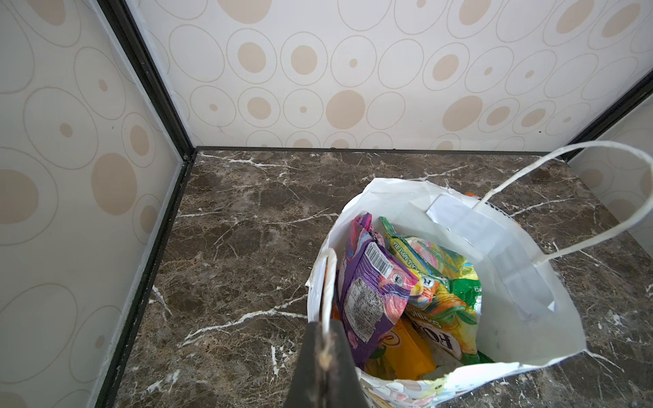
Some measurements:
Ignoring sideways offset, the yellow packet @ x=410, y=349 is ahead of the fingertips along the gripper's axis by 3.8 in.
In the gripper's forward direction, the gap from the tips to the purple packet @ x=371, y=289 measures 4.4 in.
The lateral and vertical move bringing the gripper in line with the yellow packet @ x=410, y=349 is 3.9 in to the right and 6.4 in down.
The lateral shift required before the jaws line up with the purple packet @ x=371, y=289 is 2.0 in to the right.
